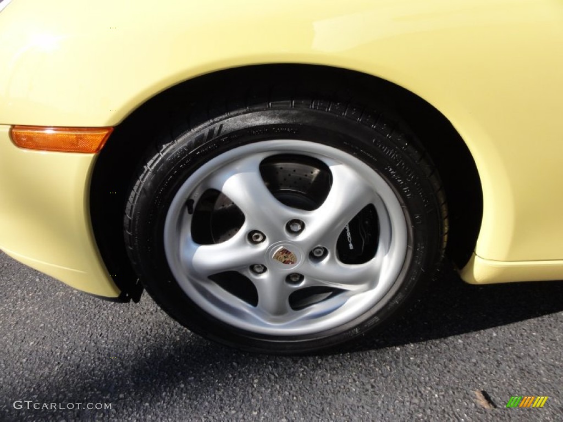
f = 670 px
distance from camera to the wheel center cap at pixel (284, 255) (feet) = 4
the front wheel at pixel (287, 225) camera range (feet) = 4
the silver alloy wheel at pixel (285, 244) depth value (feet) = 4
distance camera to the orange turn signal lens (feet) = 4
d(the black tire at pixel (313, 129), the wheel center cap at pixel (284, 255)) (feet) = 1
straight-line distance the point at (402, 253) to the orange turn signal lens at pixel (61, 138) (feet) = 2
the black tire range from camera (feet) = 4
